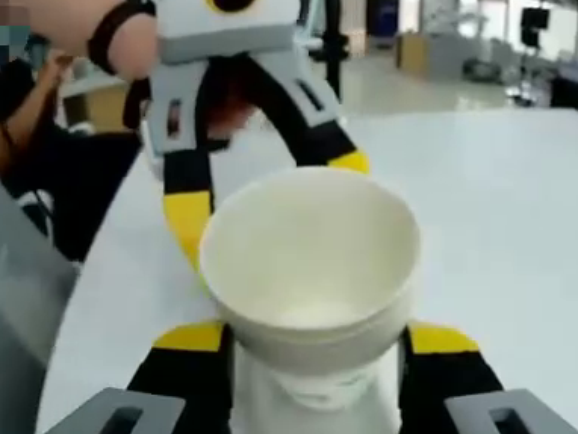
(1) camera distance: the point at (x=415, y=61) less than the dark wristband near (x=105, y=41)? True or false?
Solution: false
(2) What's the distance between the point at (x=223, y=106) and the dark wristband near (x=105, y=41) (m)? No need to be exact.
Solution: 0.13 metres
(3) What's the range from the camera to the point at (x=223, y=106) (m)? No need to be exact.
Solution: 0.20 metres
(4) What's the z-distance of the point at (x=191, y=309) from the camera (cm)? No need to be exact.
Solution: 24 centimetres
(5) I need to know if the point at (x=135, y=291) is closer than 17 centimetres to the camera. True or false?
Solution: false
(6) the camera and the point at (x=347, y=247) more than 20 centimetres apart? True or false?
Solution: false
